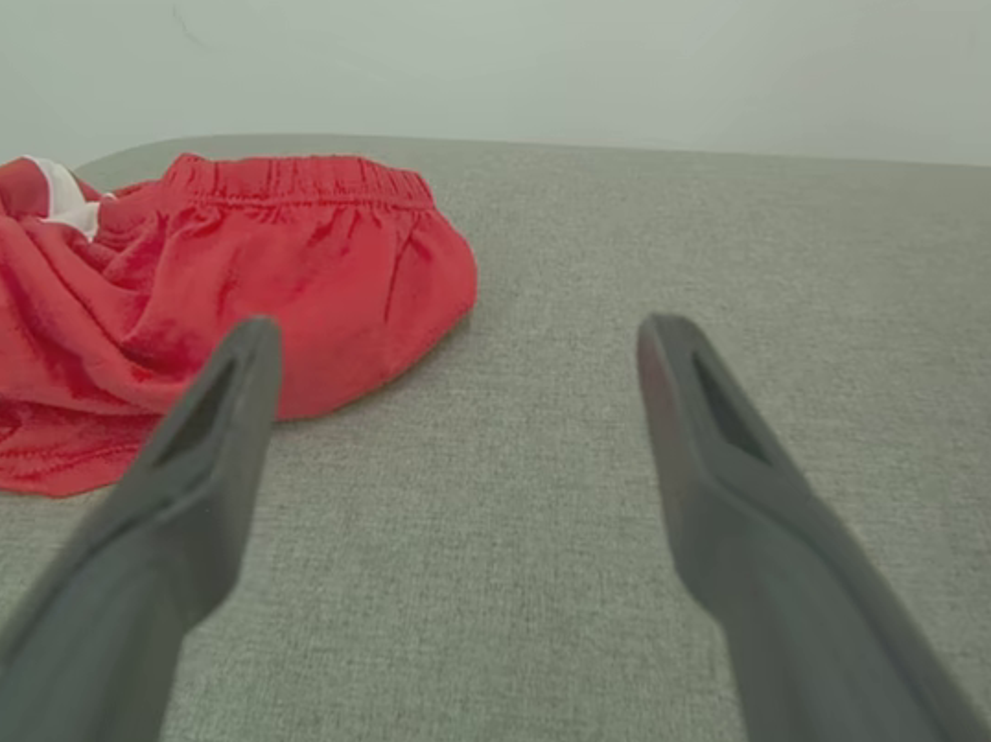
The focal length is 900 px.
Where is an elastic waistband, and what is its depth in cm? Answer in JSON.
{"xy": [255, 177], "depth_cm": 28.9}
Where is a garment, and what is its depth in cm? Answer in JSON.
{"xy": [50, 306], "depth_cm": 26.8}
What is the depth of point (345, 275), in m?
0.28
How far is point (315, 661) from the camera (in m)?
0.22
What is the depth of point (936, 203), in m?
0.41
